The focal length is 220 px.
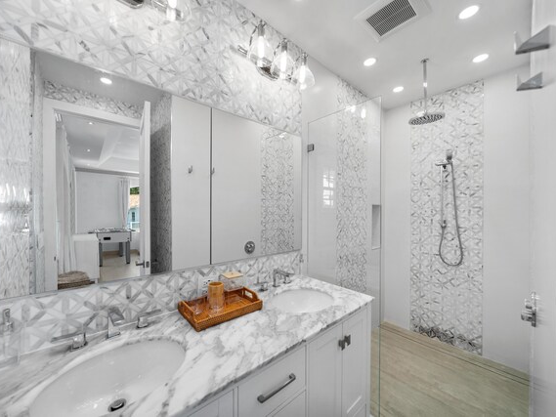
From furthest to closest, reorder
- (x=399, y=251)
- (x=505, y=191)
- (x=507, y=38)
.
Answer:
(x=399, y=251)
(x=505, y=191)
(x=507, y=38)

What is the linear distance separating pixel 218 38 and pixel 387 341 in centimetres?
310

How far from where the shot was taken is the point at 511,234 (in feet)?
6.84

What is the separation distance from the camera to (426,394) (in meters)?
1.73

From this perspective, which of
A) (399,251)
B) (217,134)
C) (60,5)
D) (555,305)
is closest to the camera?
(555,305)

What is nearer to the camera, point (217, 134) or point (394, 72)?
point (217, 134)

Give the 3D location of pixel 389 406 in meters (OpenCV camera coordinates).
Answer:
(0.79, 1.41, 1.60)

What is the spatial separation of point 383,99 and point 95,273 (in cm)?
311

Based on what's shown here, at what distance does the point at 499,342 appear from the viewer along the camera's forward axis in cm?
212

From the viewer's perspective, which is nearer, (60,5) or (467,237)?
(60,5)

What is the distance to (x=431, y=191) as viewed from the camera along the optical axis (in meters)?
2.51

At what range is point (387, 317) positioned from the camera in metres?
2.83

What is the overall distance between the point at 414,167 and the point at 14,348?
3.29 metres

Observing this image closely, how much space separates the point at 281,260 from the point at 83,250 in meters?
1.19

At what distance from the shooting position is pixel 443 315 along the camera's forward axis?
2406 mm

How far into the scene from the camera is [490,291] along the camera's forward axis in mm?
2181

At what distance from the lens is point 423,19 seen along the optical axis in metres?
1.54

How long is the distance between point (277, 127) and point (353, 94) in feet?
4.10

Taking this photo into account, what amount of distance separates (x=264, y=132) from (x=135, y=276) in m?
1.19

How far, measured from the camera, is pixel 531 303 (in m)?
0.85

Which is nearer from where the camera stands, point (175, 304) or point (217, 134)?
point (175, 304)

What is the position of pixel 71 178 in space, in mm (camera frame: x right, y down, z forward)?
(-886, -131, 920)

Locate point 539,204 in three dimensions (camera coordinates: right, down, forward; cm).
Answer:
(76, -1, 67)
